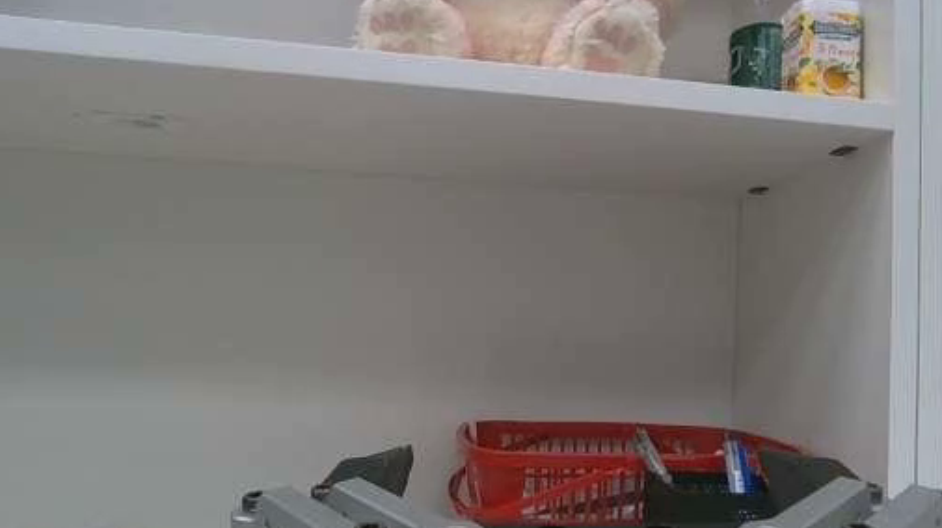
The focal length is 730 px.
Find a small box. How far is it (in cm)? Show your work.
Location: (823, 28)
Edges: (783, 46), (860, 48)
Size in the image = √((860 - 783)² + (48 - 46)²) = 77 px
True size ≈ 4.9 cm
Distance from the camera = focal length · true size / size in the image = 730 · 4.9 / 77 = 46.5 cm
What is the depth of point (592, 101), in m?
0.423
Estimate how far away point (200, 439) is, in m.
0.601
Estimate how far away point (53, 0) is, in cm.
60.3
